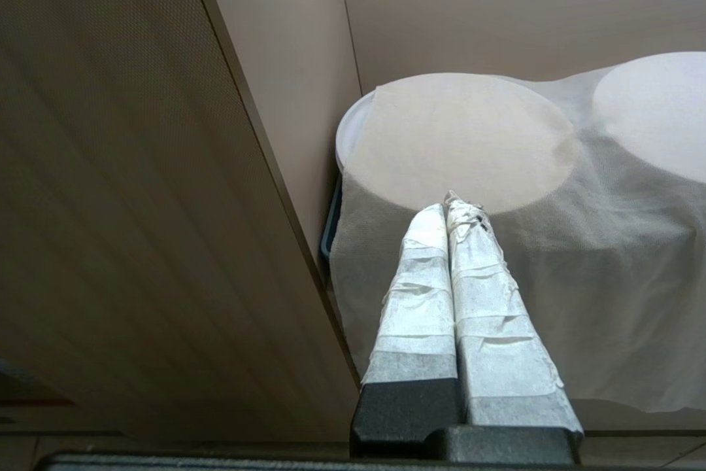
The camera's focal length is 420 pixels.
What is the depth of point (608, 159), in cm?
39.3
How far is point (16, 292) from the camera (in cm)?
39.7
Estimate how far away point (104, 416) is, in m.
0.625
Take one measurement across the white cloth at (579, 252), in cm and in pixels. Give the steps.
Actual size ≈ 39.1 cm
Endpoints: (579, 74), (579, 400)
Apparent size = 400 − 74 = 326 px
